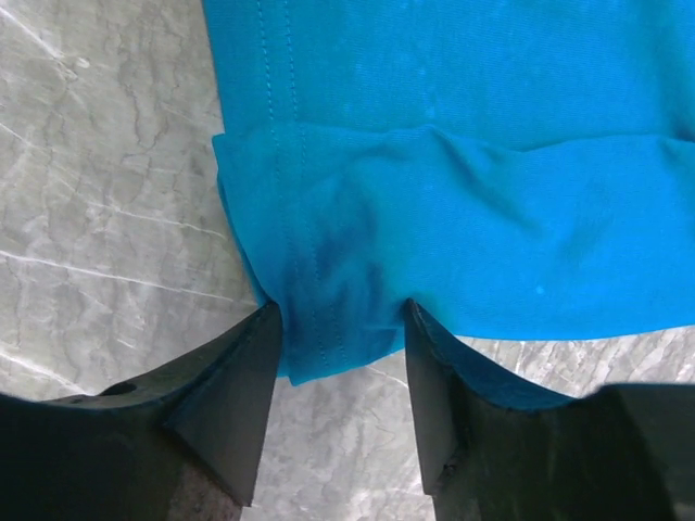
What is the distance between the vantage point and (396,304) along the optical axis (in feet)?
0.502

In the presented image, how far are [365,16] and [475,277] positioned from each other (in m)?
0.093

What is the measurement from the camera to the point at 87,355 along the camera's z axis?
145mm

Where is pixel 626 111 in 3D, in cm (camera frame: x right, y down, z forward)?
(9.1, -4.9, 14.2)

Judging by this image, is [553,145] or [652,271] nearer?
[553,145]

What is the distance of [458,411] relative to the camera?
67 mm

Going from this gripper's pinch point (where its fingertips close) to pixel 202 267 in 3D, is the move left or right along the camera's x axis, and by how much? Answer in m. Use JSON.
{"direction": "left", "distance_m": 0.045}

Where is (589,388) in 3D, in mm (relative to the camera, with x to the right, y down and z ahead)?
(115, 64, 210)

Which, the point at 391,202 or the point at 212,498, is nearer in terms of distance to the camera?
the point at 212,498

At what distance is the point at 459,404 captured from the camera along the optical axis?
6.7 centimetres

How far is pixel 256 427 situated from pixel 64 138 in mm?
93

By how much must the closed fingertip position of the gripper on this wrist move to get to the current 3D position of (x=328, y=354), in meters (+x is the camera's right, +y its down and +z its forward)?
(-0.005, 0.017, 0.010)

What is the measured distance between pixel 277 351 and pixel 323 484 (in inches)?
3.92

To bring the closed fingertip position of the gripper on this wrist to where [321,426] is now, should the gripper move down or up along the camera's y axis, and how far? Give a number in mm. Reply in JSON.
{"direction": "down", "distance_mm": 53}

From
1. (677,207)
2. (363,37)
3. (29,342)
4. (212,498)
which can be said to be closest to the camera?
(212,498)

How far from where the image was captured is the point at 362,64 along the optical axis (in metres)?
0.119

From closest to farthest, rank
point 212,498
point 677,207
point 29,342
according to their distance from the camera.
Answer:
1. point 212,498
2. point 29,342
3. point 677,207

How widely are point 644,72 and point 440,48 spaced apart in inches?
2.80

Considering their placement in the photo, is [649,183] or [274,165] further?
[649,183]

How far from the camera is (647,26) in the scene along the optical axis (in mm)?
131

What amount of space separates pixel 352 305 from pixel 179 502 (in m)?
0.088

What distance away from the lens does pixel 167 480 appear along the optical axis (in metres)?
0.064

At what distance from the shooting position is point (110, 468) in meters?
0.053

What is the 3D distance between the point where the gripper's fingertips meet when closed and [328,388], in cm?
4.2

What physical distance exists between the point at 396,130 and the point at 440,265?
0.162ft

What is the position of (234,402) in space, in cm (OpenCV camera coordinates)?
(-2.6, 3.1, 9.2)

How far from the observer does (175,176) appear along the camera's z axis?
124mm
